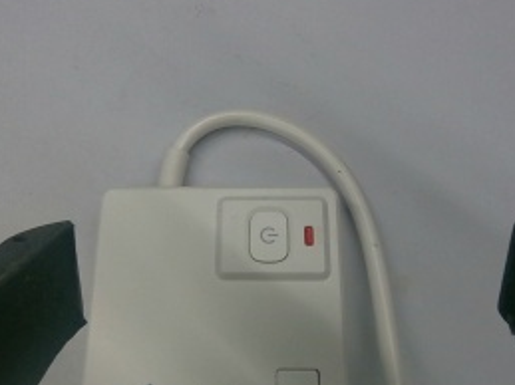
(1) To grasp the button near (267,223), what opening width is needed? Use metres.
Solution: around 0.012 m
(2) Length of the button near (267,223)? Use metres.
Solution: around 0.018 m
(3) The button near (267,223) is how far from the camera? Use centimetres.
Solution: around 14.9 cm
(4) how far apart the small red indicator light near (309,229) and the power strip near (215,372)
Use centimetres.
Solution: around 5.6 cm
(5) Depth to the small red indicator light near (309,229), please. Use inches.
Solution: around 5.8 in
